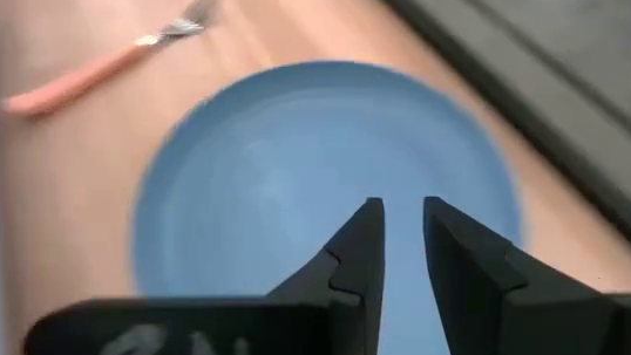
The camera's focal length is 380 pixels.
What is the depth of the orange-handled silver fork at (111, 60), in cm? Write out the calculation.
Physical span ~ 19.1 cm
Edge pixels: (12, 113), (214, 6)
Span in the image = sqrt((214 - 12)**2 + (113 - 6)**2) = 229 px
Distance = focal length * physical span / span in the image = 380 * 19.1 / 229 = 31.7 cm
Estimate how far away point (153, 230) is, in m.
0.23
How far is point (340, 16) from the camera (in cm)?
39.1
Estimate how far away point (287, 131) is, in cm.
28.9
